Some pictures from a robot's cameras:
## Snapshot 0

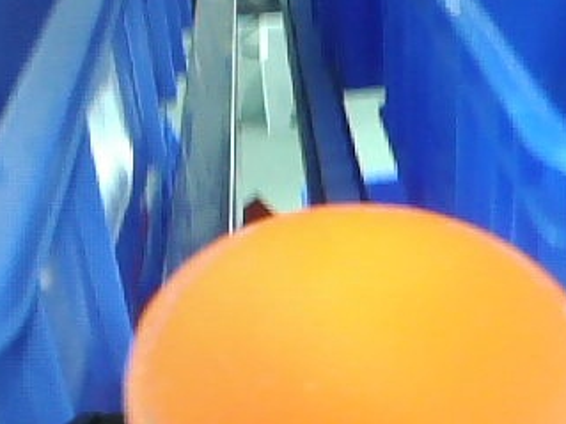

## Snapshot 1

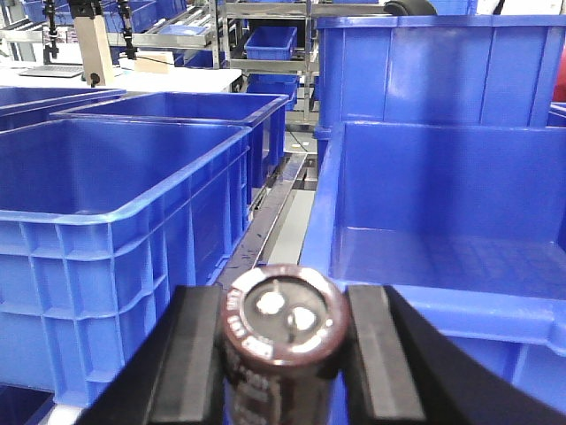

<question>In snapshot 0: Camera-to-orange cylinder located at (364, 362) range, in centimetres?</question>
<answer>The camera is 8.4 cm from the orange cylinder located at (364, 362).</answer>
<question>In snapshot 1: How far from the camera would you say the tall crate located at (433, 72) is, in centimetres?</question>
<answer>About 62.0 cm from the camera.</answer>
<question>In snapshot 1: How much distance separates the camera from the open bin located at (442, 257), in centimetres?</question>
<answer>Close to 60.5 cm.</answer>
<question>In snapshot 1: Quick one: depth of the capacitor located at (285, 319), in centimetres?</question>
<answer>The camera is 9.5 cm from the capacitor located at (285, 319).</answer>
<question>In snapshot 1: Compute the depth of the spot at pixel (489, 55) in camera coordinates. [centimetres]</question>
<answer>Maybe 59.9 cm.</answer>
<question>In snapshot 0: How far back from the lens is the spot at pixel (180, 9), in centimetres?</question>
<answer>69.0 cm or so.</answer>
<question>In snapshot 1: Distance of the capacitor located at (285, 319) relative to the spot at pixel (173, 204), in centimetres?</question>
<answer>approx 31.5 cm</answer>
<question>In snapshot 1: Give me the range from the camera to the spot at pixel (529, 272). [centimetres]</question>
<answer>It's about 56.7 cm away.</answer>
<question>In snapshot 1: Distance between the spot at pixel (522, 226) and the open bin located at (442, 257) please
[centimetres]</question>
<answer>That's roughly 13.3 cm.</answer>
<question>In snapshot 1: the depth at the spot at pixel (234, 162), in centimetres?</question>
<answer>It's roughly 57.9 cm from the lens.</answer>
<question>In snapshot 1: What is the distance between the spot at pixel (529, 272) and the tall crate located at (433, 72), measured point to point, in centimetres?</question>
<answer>Looks like 29.6 cm.</answer>
